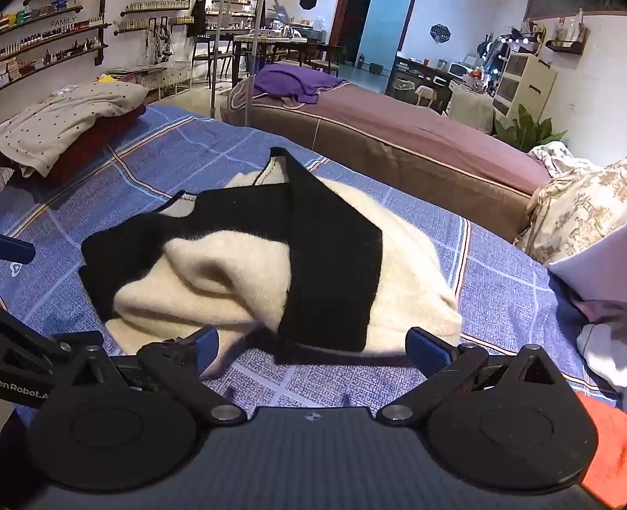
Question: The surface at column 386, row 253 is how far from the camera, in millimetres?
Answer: ~295 millimetres

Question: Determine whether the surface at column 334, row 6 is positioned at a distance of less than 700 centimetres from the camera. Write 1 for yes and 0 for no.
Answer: 1

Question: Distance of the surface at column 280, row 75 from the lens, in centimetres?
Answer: ~93.1 centimetres

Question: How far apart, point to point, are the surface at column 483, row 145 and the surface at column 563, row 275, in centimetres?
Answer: ~83.6 centimetres

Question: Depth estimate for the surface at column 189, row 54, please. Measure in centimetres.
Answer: ~292.4 centimetres

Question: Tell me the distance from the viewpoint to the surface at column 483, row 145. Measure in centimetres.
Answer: ~102.9 centimetres

